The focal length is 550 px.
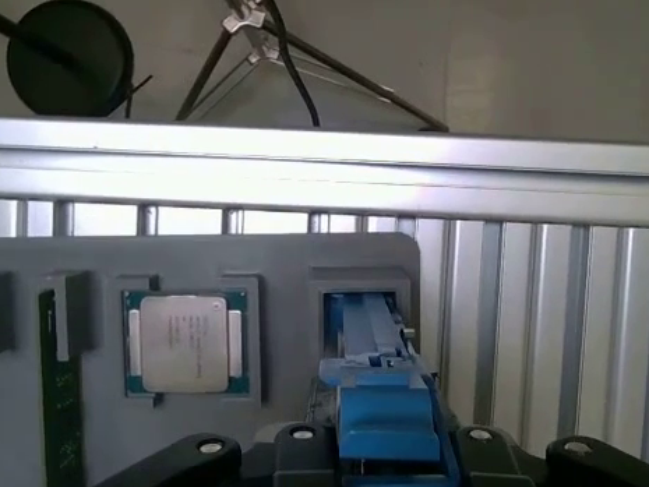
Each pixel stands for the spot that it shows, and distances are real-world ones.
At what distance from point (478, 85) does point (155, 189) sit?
0.910 m

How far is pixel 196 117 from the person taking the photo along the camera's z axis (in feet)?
3.393

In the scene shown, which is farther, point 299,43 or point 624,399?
point 299,43

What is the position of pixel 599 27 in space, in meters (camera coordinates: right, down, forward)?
(0.528, -0.415, 1.020)

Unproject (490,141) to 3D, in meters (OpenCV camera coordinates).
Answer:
(0.076, -0.046, 0.246)

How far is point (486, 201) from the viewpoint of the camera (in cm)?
24.9

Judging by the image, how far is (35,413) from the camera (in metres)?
0.252

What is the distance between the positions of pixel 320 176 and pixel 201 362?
0.317 feet

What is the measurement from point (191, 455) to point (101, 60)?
42.59 inches

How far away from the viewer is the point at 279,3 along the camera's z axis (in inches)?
40.24

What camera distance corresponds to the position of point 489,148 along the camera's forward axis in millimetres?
246

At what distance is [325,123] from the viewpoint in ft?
3.395

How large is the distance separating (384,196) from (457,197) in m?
0.033

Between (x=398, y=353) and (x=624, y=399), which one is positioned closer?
(x=398, y=353)

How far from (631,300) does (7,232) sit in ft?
0.955

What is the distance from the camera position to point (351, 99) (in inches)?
40.58

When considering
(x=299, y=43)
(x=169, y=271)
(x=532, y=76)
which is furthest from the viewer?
(x=532, y=76)

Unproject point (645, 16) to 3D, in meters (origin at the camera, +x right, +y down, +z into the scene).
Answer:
(0.617, -0.437, 1.018)

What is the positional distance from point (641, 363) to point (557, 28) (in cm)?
94.8

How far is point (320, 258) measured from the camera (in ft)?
0.798

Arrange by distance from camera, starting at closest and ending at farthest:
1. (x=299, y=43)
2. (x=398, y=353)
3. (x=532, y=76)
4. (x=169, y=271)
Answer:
(x=398, y=353)
(x=169, y=271)
(x=299, y=43)
(x=532, y=76)

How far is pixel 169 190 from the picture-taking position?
0.251 m

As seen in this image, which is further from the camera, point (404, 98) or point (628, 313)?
point (404, 98)
